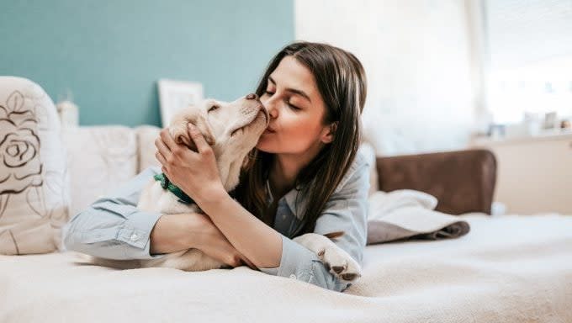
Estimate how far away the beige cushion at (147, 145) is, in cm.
185.9
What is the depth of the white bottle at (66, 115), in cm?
190.5
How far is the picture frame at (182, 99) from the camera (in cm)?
236.3
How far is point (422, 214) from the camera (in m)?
1.546
